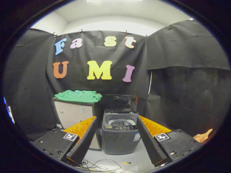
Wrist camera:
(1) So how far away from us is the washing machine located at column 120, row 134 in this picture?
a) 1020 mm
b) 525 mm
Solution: b)
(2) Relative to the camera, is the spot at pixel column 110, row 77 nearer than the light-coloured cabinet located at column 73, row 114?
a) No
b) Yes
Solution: a)
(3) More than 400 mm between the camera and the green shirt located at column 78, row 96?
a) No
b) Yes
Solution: b)
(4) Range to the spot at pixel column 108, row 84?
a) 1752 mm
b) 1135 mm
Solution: b)
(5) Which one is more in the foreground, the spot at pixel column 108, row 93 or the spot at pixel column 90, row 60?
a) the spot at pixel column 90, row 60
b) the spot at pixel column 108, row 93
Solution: a)
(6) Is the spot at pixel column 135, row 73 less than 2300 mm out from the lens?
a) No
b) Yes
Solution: b)
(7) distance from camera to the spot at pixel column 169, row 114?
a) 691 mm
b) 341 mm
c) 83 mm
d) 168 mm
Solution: a)
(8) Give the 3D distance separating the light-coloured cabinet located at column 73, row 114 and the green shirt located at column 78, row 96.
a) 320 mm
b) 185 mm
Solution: b)
